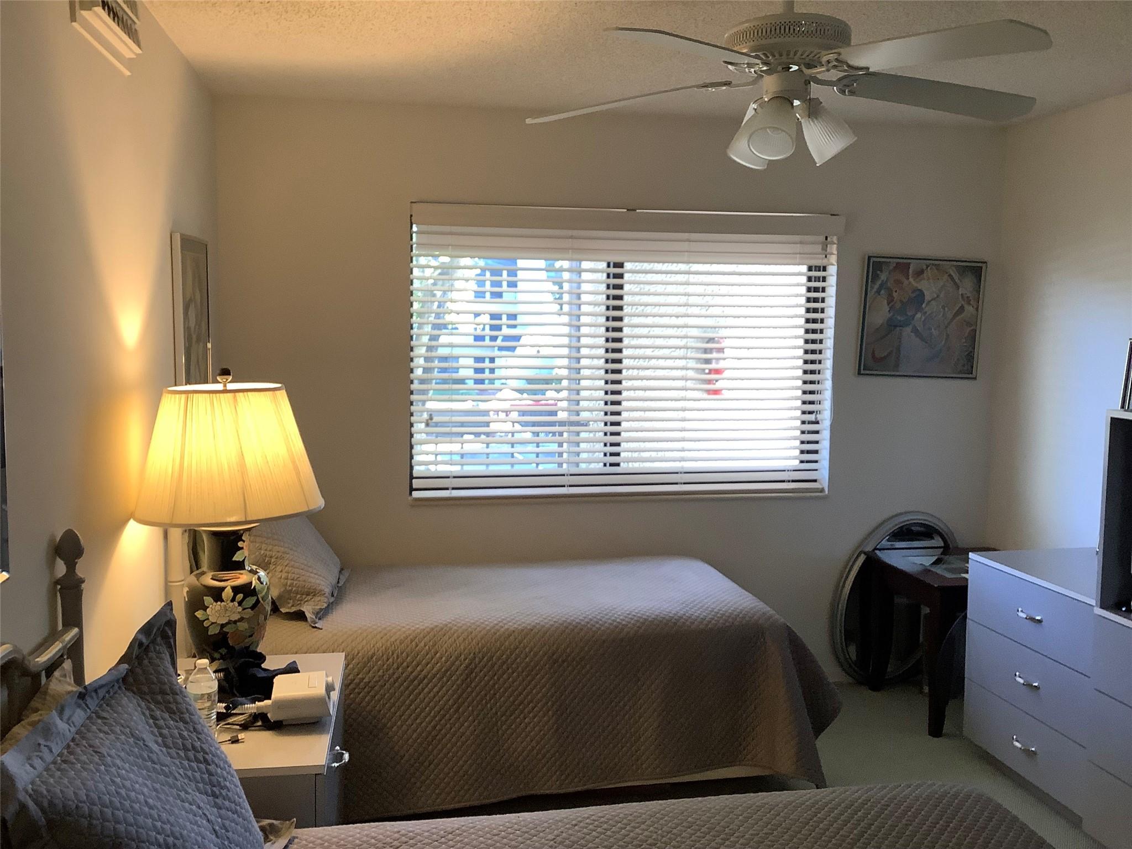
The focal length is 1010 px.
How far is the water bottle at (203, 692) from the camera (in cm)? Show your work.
Opposite edges: (200, 659), (214, 735)
Actual size ≈ 16.5 cm
Size in pixels = √((214 - 200)² + (735 - 659)²) = 77 px
Depth = focal length × actual size / size in pixels = 1010 × 16.5 / 77 = 216.4 cm
